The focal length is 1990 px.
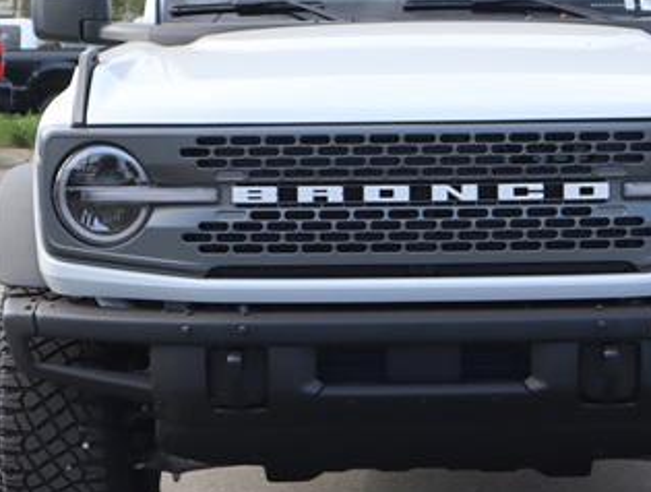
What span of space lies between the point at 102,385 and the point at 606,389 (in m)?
1.15

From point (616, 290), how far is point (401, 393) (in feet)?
1.77

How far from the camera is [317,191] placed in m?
4.54

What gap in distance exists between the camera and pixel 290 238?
4537 mm

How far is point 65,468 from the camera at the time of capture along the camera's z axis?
4.87 m

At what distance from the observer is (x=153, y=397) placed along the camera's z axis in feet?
14.9

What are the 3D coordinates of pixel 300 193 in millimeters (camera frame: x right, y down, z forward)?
(-56, -120, 4543)

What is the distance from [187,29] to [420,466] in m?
1.60

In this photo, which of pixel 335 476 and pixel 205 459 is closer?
pixel 205 459

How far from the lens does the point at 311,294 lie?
177 inches

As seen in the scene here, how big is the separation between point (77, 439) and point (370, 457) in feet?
2.38

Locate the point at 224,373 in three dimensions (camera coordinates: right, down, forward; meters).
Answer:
(-0.23, 0.28, 4.47)

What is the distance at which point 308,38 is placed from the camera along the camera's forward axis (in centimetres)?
534

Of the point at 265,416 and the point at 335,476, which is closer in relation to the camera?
the point at 265,416

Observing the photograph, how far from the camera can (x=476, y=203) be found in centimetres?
452

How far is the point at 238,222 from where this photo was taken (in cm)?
455

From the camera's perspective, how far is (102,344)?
4.71m

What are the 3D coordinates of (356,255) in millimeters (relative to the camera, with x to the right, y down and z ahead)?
(70, 21, 4522)

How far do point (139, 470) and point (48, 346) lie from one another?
60 cm

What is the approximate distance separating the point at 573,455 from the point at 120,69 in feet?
4.74
